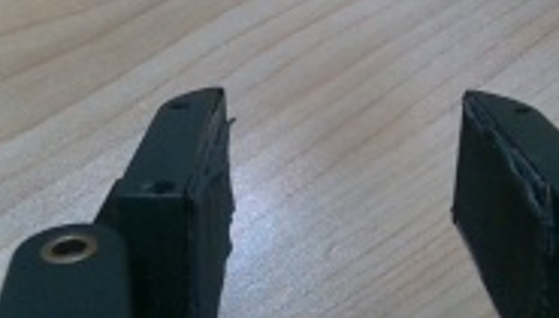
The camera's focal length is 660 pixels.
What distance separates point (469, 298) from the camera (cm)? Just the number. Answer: 13.9
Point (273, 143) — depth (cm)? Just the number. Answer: 14.9
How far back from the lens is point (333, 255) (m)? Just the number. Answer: 0.139
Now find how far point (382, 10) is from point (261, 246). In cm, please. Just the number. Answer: 7.5
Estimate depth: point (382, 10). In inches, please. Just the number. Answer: 6.9
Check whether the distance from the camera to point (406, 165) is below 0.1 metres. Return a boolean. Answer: false
